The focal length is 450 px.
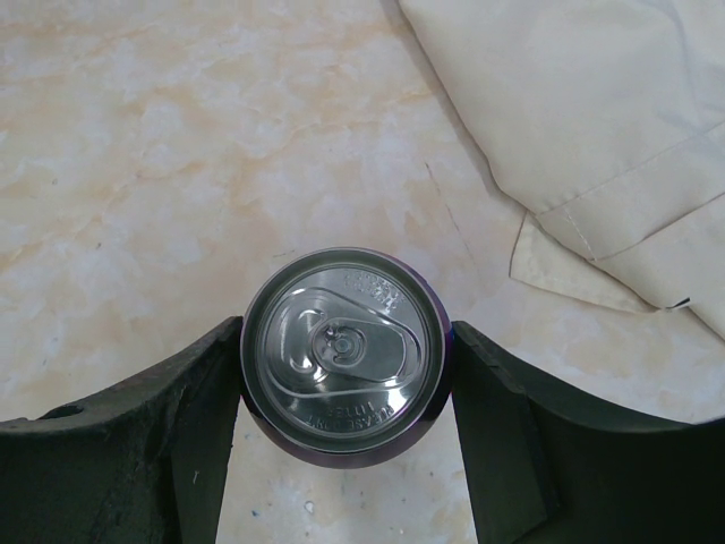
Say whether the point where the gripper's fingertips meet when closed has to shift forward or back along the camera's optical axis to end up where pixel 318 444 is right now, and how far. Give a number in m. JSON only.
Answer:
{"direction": "back", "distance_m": 0.037}

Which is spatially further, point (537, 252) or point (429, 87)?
point (429, 87)

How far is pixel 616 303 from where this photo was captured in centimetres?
22.8

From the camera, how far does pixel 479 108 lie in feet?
0.790

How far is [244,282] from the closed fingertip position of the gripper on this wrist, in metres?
0.110

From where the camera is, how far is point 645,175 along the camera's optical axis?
21.3 cm

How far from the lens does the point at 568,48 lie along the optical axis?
0.740 feet

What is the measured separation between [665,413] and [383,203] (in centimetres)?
18.0

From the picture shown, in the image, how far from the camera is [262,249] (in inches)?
9.63

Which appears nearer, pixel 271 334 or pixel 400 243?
pixel 271 334

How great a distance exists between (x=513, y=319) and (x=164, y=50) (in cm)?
27.1

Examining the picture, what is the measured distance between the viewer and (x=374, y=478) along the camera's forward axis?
21.2 centimetres

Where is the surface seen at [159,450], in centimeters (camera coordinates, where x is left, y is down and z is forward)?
(4.0, 3.4, 8.7)

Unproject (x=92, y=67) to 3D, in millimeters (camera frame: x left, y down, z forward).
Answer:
(172, -133, 279)

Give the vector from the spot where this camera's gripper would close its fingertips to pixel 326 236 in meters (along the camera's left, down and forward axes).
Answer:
(0.016, -0.042, 0.098)

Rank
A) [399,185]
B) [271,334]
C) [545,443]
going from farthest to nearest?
1. [399,185]
2. [271,334]
3. [545,443]

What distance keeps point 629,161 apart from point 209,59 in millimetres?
251

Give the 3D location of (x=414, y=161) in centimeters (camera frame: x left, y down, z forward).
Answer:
(-3.0, -6.7, 25.9)

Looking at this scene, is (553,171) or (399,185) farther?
(399,185)

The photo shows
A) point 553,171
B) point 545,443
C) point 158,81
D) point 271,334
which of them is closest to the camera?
point 545,443

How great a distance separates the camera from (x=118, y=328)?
0.233m

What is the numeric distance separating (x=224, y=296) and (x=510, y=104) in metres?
0.181

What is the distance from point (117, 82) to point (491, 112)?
0.229 meters

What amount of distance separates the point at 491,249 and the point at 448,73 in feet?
0.342

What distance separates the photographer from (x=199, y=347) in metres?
0.121

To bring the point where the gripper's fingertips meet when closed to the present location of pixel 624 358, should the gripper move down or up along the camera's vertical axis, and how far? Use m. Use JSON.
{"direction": "down", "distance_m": 0.023}

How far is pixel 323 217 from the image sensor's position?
0.819ft
